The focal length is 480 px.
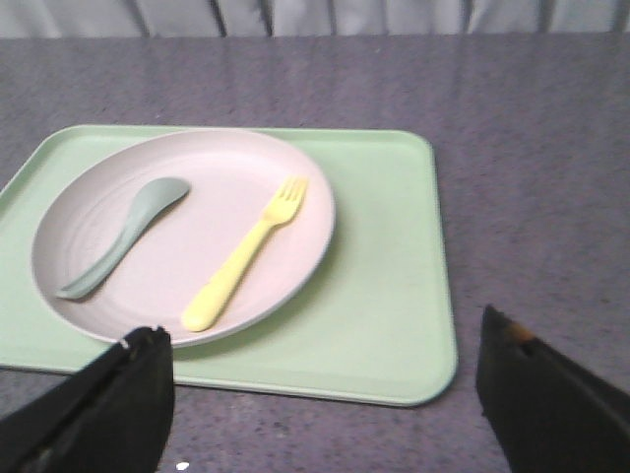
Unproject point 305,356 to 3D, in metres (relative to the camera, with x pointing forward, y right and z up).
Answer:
(0.312, -0.004, -0.084)

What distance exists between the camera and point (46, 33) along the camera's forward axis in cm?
70.7

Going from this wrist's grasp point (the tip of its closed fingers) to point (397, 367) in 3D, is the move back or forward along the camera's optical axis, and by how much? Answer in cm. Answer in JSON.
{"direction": "forward", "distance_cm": 18.5}

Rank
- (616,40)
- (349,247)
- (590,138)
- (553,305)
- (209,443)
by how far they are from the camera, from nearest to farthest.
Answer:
(209,443) → (553,305) → (349,247) → (590,138) → (616,40)

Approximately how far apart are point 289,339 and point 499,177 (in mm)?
233

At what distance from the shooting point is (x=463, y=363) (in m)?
0.30

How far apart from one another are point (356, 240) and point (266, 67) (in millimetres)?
311

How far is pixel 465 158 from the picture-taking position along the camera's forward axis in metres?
0.44

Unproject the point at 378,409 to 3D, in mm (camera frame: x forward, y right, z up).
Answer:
(287, 39, -108)

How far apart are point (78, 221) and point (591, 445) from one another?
40.1cm

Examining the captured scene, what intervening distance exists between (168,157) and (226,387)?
232mm

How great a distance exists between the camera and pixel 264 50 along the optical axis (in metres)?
0.63

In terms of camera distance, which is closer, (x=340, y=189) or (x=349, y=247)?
(x=349, y=247)

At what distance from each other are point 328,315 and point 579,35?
0.50 metres

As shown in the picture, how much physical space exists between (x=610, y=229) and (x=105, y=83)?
1.822ft

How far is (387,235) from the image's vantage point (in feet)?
1.25

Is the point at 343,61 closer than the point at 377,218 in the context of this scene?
No

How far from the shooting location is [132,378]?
0.311ft

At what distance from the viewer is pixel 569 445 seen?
7.7 centimetres

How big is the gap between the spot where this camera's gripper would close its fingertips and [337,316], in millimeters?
217

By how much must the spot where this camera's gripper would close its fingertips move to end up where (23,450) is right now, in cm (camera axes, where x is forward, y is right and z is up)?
(-4.9, -4.3, 0.1)

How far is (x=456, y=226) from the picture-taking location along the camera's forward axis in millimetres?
384

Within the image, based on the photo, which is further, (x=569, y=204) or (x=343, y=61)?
(x=343, y=61)

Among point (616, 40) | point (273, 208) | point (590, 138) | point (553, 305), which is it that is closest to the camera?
point (553, 305)

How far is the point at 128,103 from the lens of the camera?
55.4 cm

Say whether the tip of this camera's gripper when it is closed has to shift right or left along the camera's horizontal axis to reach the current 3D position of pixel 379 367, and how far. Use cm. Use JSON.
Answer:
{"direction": "right", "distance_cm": 3.9}

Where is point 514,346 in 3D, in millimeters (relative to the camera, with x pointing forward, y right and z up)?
(96, 40, -24)
